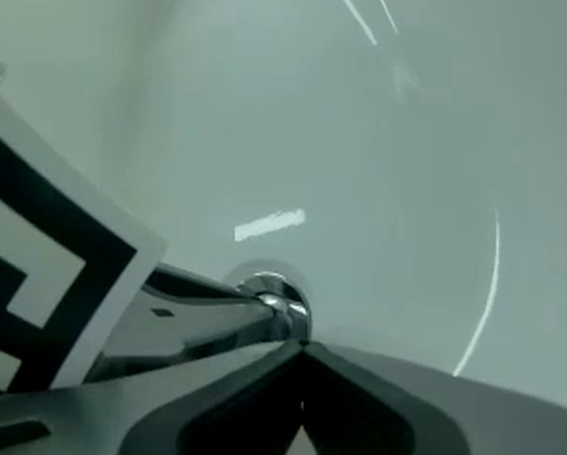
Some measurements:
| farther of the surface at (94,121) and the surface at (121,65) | surface at (121,65) |
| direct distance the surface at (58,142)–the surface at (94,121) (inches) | 2.4 |
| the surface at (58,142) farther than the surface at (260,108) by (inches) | 1.5 |
